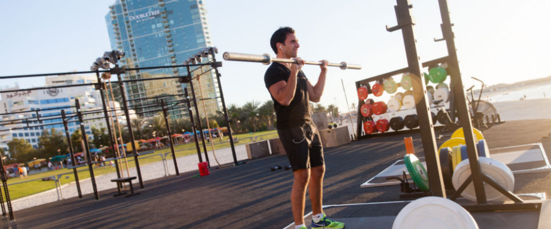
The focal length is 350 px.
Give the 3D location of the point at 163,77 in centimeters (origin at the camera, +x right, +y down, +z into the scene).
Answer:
(-250, -83, 777)

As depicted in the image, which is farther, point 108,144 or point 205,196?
point 108,144

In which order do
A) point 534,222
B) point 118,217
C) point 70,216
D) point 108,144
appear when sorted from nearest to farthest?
point 534,222 → point 118,217 → point 70,216 → point 108,144

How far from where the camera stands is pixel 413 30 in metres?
1.96

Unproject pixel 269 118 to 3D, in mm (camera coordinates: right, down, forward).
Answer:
(-741, 555, 44844)

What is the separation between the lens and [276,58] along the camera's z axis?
6.35 feet

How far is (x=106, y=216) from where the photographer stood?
5.16m

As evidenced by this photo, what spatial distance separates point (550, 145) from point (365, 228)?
3.81 m

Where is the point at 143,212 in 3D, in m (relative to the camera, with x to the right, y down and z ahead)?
(-1.88, 1.39, 4.94)

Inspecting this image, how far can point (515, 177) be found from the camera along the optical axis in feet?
10.6

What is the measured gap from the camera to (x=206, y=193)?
564 cm

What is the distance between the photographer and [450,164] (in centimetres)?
299

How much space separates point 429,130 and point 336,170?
3.84 m

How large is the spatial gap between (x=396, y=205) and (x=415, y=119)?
7.91 metres

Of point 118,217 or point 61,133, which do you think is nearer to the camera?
point 118,217

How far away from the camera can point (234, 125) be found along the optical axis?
4397 cm

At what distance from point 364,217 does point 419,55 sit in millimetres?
1382

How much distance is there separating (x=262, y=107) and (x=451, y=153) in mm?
40920

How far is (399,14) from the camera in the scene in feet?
6.44

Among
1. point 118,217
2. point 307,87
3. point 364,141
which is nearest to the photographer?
point 307,87

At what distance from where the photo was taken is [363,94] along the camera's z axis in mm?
10602

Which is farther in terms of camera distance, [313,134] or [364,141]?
[364,141]

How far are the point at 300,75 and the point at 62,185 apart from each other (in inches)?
672
